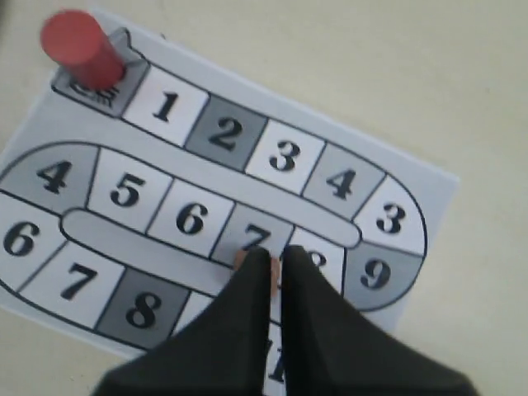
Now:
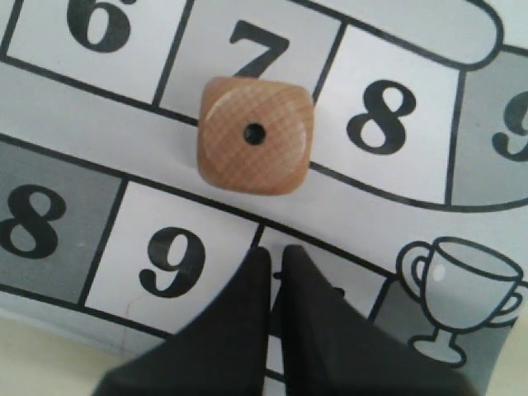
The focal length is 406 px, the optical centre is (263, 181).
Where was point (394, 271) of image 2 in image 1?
hidden
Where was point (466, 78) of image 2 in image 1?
[347, 252]
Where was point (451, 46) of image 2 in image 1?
[340, 238]
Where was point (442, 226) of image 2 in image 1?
hidden
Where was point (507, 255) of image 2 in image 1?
hidden
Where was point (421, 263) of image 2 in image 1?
hidden
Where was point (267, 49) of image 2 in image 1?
[261, 235]
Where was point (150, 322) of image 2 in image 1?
hidden
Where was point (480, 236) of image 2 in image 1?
hidden
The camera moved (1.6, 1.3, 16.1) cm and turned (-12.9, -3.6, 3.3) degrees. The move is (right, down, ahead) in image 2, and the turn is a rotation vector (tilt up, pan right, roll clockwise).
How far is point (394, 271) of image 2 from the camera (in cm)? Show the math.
Match in image 1: hidden, so can't triangulate
Estimated depth ≈ 13.8 cm
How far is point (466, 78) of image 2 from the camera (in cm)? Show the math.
Match in image 1: (347, 252)
Lens distortion: small
Without the rotation = (347, 252) rotated by (12.9, 3.6, -3.3) degrees = (374, 155)
Disparity in x = 374 − 466 = -92 px
Pixels from centre = 374 − 263 = 111 px
Depth = (focal length × move right − pixels from centre × move ahead) / disparity = (406 × 1.6 − 111 × 16.1) / (-92) = (649.6 − 1787.1) / (-92) = -1137.5 / (-92) = 12.4 cm
